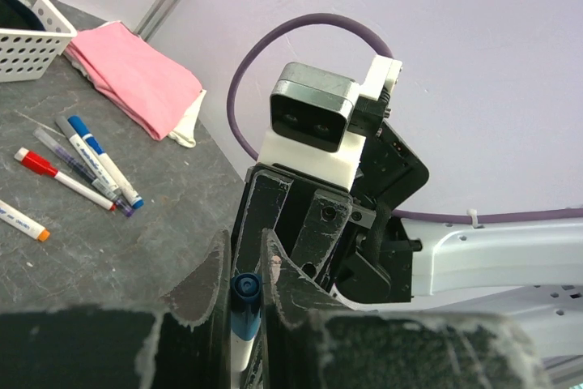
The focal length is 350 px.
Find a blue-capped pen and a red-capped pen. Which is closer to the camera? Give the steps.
Blue-capped pen: pixel (129, 192), depth ≈ 43.0 cm
Red-capped pen: pixel (27, 157), depth ≈ 35.2 cm
Compare the depths: 35.2 < 43.0
Closer: red-capped pen
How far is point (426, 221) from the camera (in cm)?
30.8
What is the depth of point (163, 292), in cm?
39.2
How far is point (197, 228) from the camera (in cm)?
51.1
